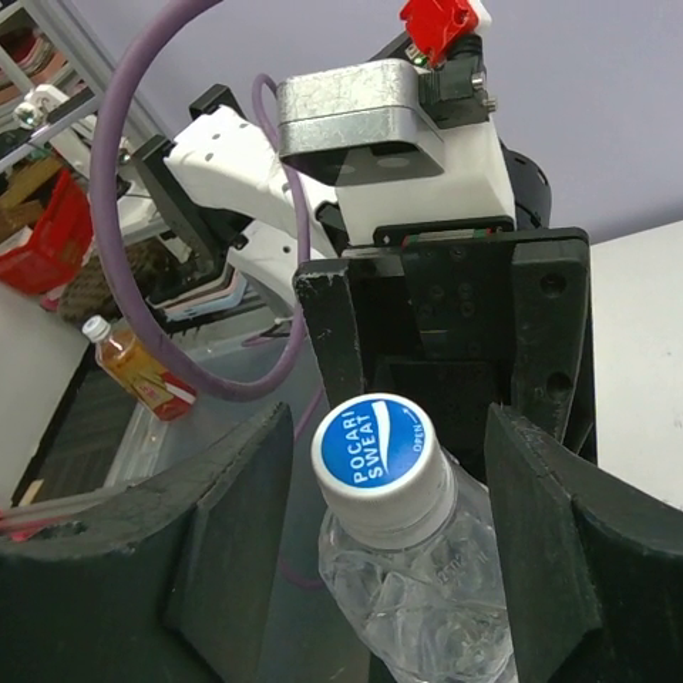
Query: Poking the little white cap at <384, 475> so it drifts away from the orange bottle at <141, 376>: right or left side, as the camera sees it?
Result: left
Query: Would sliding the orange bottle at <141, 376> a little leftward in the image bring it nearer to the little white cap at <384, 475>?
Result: no
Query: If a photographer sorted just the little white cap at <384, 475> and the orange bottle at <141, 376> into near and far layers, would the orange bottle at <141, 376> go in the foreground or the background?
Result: the background
